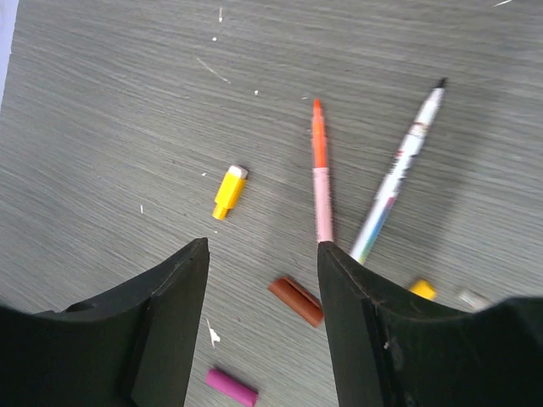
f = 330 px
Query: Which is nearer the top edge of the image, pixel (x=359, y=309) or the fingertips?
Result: the fingertips
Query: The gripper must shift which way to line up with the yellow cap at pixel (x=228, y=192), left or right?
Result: left
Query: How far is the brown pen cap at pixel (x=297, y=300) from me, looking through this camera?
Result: 0.223 m
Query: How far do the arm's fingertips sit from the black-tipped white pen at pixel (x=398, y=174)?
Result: 0.099 m
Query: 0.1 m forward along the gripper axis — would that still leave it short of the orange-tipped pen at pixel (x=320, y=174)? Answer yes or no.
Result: no
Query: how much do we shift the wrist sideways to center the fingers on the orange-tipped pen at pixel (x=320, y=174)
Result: right: 0.036 m
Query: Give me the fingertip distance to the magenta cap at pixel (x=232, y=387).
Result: 0.156 m
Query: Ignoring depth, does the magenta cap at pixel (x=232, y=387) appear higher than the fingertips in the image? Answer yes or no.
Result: no
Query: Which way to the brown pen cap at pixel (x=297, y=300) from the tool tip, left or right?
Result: right
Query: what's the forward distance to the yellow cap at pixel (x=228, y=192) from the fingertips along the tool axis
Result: 0.079 m
